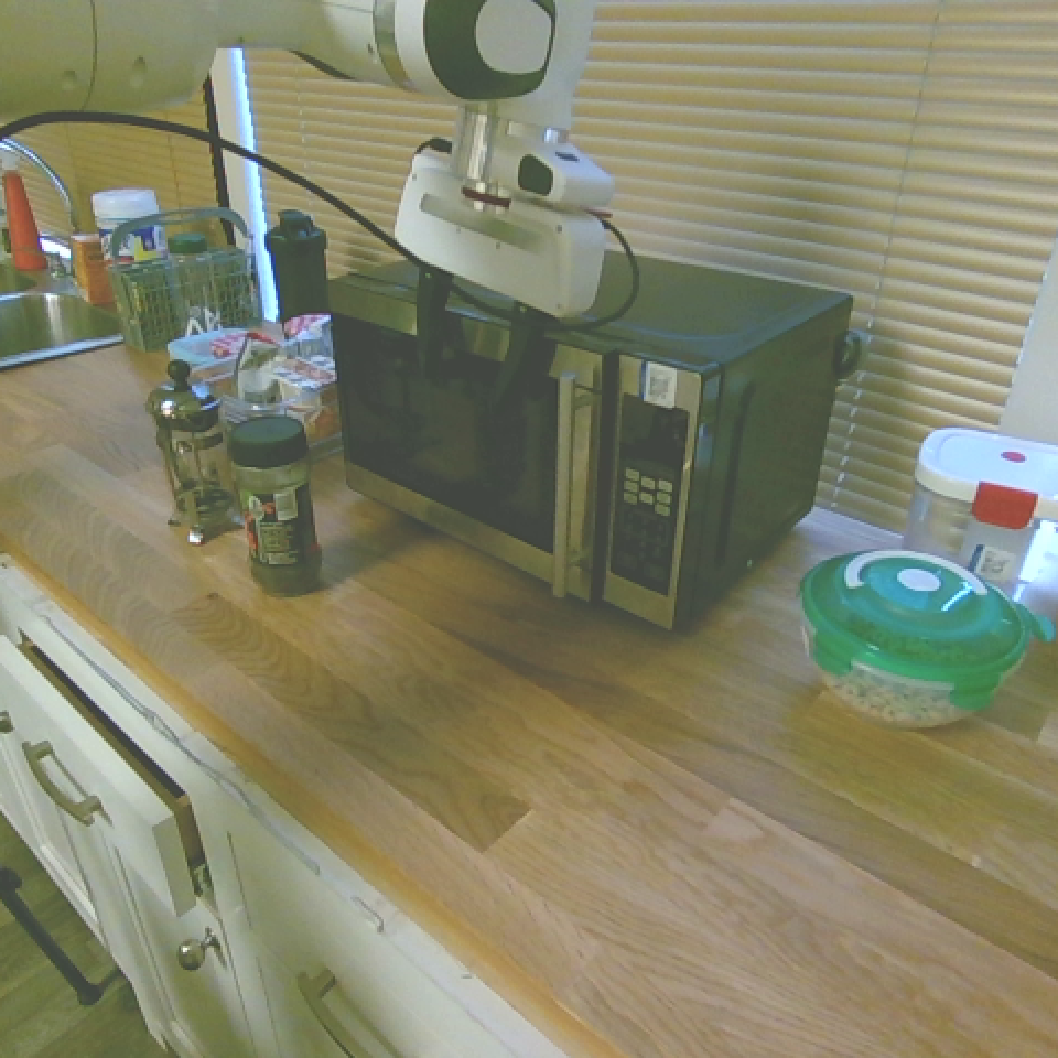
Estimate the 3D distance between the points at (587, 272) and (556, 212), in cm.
4.8
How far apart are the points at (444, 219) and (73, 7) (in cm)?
36.6
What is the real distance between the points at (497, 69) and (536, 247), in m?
0.131
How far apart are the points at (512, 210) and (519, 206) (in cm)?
1.4
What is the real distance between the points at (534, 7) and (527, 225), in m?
0.144
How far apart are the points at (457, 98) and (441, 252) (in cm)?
15.9
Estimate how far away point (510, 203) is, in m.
0.645
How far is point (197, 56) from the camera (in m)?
0.418
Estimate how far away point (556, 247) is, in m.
0.634
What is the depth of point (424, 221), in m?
0.722
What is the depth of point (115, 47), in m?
0.383
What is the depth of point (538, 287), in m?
0.655
